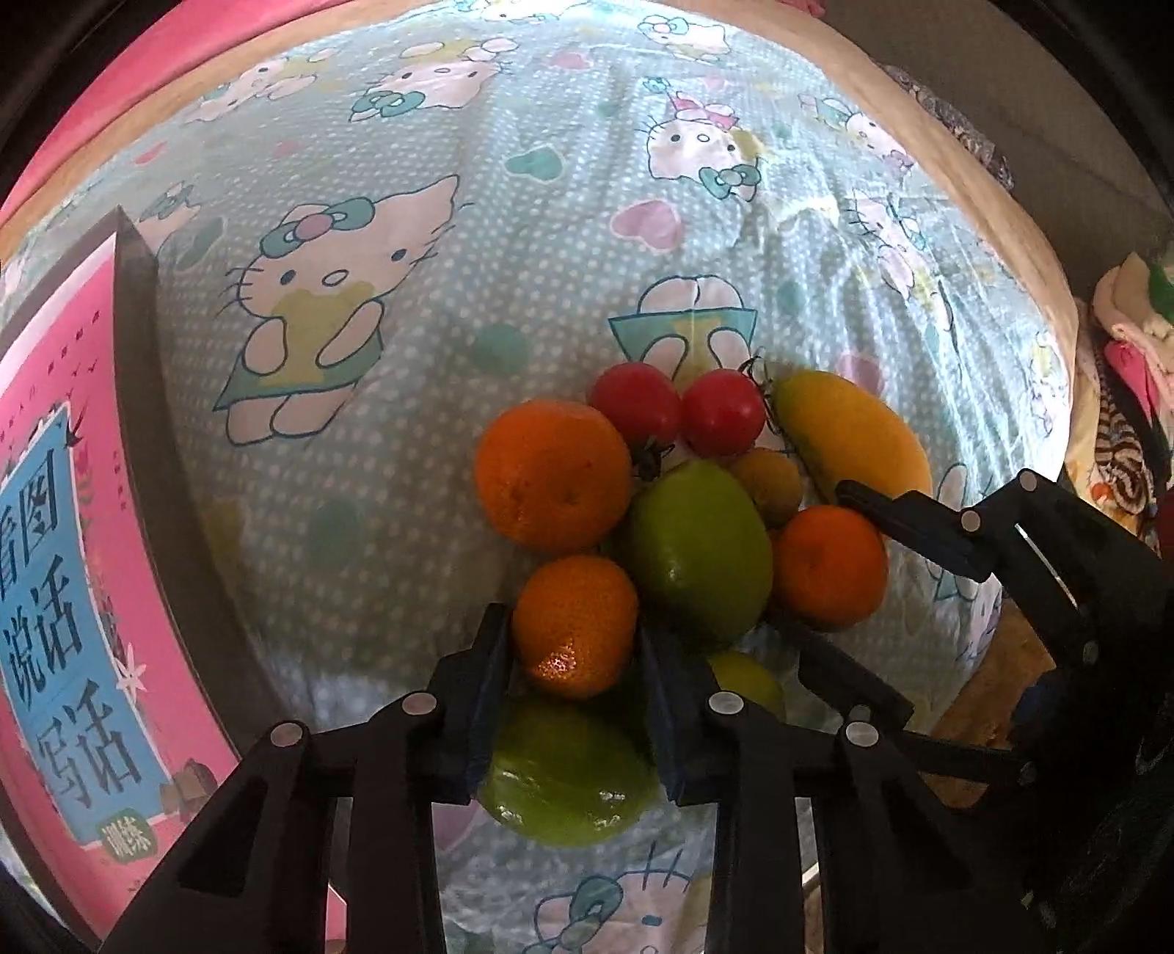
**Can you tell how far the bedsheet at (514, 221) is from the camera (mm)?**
153

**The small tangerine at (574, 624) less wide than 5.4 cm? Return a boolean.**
true

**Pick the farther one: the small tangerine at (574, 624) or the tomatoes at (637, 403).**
tomatoes

